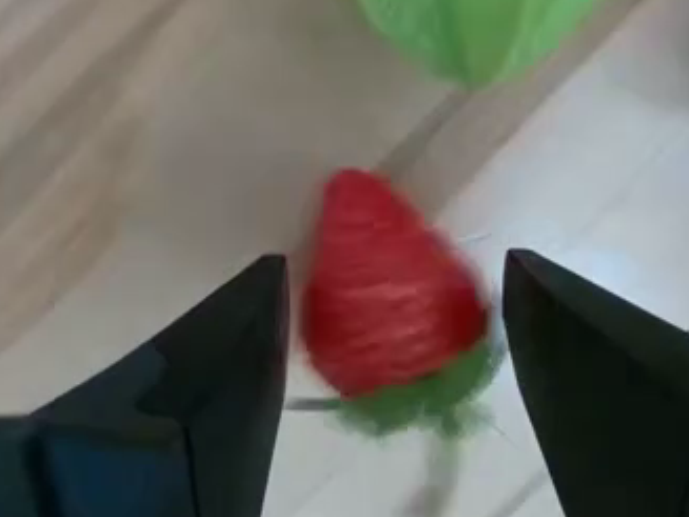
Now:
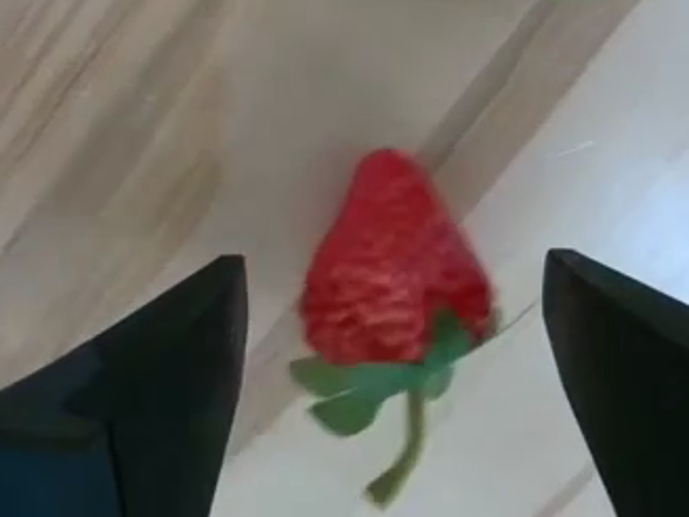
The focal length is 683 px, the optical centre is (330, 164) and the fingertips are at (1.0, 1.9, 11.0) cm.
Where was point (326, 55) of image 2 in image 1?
[242, 118]
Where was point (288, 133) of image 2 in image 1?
[197, 187]
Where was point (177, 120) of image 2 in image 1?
[81, 163]
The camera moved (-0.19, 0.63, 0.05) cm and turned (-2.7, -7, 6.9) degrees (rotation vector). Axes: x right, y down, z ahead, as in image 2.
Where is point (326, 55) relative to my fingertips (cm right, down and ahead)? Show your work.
In image 1: (242, 118)
Lens distortion: small
With the camera's turn undone = (242, 118) rotated by (2.7, 7, -6.9) degrees = (319, 92)
Parallax in y = 92 - 55 = 37 px
Pixels from centre = 92 - 164 = -72 px
Depth = (focal length * move down - pixels from centre * move ahead) / parallax = (683 * 0.63 - (-72) * 0.05) / 37 = (430.29 - (-3.6)) / 37 = 433.89 / 37 = 11.7 cm
Right of the camera = (x - centre x) * depth / focal length = (326 - 330) * 11.7 / 683 = -0.1 cm
Down from the camera = (y - centre y) * depth / focal length = (55 - 164) * 11.7 / 683 = -1.9 cm
Offset = (right, down, depth) - fingertips = (-0.1, -1.9, 11.7) - (1.0, 1.9, 11.0) = (-1.1, -3.8, 0.7) cm
Would the fingertips close on that exact spot? no
